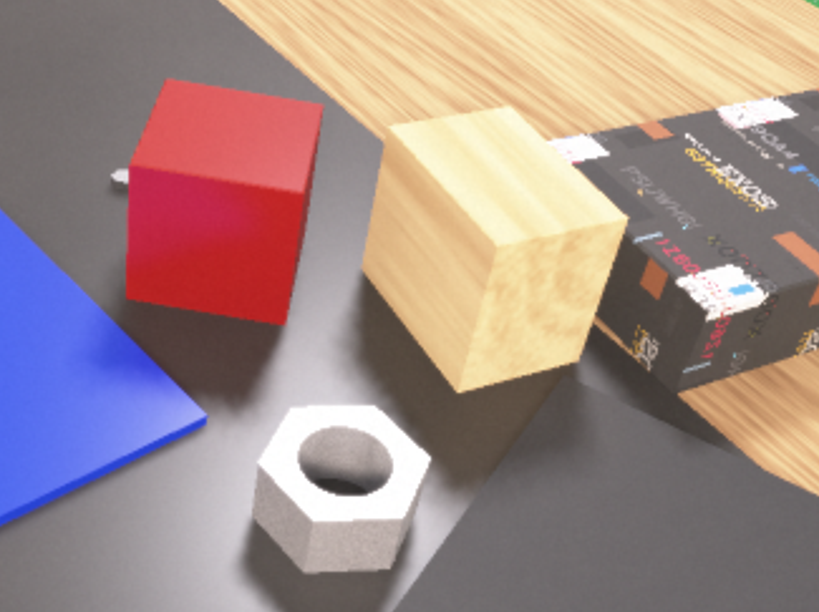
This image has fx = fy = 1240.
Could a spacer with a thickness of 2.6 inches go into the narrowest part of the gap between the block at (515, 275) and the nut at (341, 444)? no
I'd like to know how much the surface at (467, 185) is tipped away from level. around 0 deg
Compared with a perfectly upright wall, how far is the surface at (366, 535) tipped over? around 0 deg
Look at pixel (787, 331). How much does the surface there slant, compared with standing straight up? around 0 deg
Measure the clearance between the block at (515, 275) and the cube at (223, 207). around 0.7 inches
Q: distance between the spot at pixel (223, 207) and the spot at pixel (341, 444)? around 2.6 inches
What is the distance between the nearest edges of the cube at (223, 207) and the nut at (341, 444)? around 1.8 inches
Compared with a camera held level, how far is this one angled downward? around 39 deg
